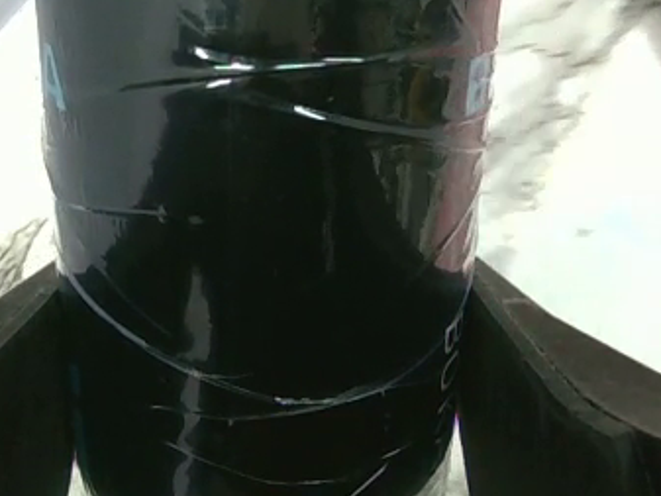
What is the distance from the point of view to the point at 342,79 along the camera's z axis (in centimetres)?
9.3

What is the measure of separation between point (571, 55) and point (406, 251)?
0.791 ft

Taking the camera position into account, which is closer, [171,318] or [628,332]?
[171,318]

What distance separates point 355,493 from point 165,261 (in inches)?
1.73

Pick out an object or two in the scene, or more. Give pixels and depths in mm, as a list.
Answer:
- black tube (263, 89): 92 mm

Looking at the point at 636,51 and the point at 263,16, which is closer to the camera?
the point at 263,16

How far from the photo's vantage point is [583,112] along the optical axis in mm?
312

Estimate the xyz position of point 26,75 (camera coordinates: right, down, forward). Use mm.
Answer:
(-139, -79, 340)

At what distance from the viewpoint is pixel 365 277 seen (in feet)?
0.34

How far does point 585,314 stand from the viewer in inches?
12.04

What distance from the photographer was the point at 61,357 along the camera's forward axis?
12.6cm

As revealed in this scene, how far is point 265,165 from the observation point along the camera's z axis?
95 mm

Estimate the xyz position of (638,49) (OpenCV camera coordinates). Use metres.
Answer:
(0.127, -0.082, 0.312)

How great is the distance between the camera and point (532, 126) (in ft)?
1.03

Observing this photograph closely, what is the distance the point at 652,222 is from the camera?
30.6 centimetres

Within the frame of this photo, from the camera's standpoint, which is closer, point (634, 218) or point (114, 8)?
point (114, 8)
